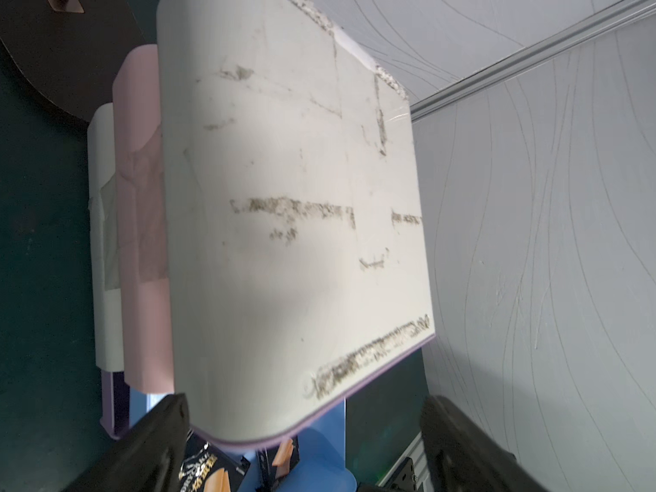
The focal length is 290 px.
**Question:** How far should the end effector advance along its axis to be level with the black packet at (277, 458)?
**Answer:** around 9.4 cm

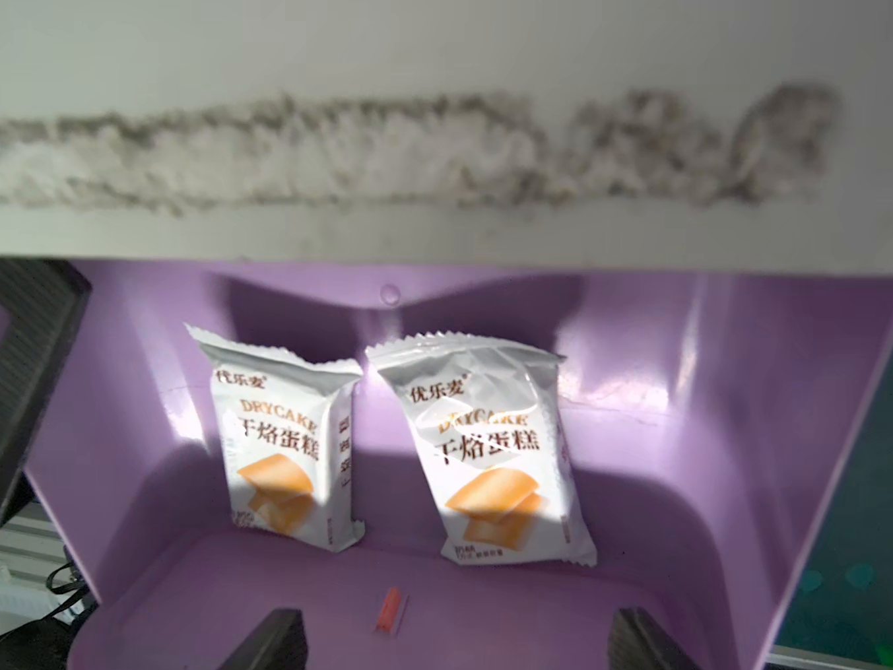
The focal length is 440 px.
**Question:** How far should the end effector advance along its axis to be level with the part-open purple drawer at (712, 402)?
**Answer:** around 6.0 cm

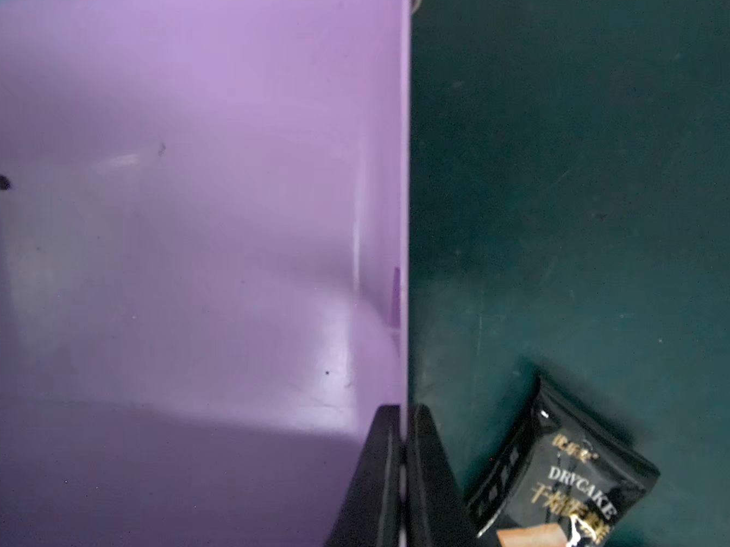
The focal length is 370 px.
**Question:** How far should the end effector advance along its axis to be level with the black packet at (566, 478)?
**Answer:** around 1.5 cm

